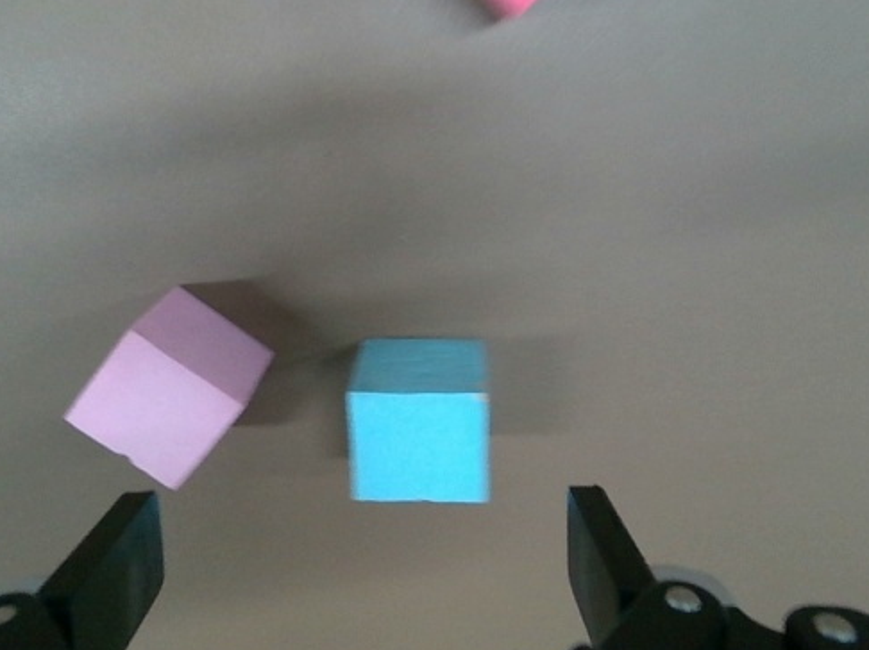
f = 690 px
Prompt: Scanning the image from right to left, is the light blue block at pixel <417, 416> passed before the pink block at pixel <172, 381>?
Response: yes

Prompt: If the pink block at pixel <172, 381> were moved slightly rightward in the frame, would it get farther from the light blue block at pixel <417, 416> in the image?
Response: no

